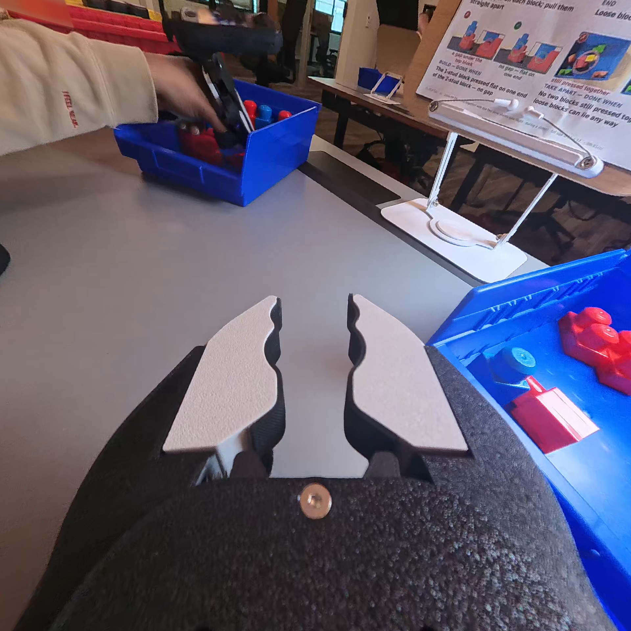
Is point (37, 93) more remote from the camera than point (461, 36)?
Answer: no
How far does point (585, 201) lie from the point of view of this shot (m)?
Answer: About 1.191 m.
In this photo, does point (70, 468) lie less than 0.4 m from the point the shot was taken from?
Answer: yes
distance from camera to point (612, 206) (m)?
Answer: Roughly 1.131 m from the viewpoint.
What's the depth to point (222, 420) (m)?
Answer: Its depth is about 0.068 m.
